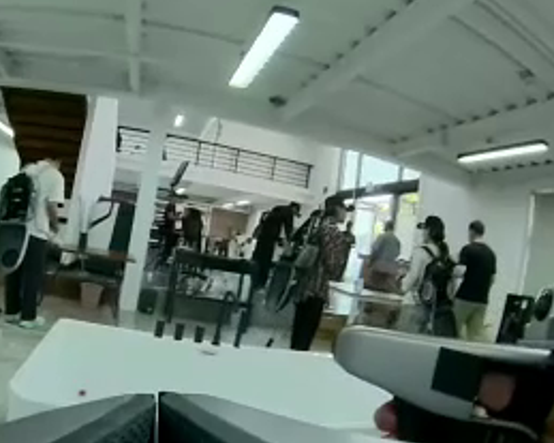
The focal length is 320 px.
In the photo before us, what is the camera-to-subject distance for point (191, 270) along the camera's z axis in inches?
158.32

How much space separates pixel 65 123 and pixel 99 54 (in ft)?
5.212

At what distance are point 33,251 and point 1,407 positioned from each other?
1.482 meters

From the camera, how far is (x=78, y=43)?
9.269 ft

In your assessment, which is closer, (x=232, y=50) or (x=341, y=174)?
(x=232, y=50)

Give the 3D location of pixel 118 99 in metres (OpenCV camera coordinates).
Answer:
(-2.154, -1.813, 4.101)

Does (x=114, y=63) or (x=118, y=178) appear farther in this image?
(x=118, y=178)

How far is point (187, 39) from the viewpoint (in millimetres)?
2962

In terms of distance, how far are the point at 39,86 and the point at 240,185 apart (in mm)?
3130

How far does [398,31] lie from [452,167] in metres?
3.148

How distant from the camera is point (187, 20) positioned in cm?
266.4

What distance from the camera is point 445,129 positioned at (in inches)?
170.67

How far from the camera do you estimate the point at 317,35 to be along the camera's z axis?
286.9cm

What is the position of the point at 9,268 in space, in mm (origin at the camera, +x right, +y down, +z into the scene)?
(-2074, 372, 1945)

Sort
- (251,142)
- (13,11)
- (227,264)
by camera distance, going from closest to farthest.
(13,11) → (227,264) → (251,142)

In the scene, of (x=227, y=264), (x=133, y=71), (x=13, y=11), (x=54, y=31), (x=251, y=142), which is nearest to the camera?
(x=13, y=11)

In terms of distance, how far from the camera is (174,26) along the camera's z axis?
273.7 cm

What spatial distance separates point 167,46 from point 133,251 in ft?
7.936

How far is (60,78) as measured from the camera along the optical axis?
334.0 centimetres

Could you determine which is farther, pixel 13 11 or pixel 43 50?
pixel 43 50

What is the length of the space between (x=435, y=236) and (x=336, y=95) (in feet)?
6.310

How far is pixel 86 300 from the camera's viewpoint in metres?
3.284

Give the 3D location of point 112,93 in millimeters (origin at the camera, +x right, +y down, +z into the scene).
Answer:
(-1989, -1699, 3606)
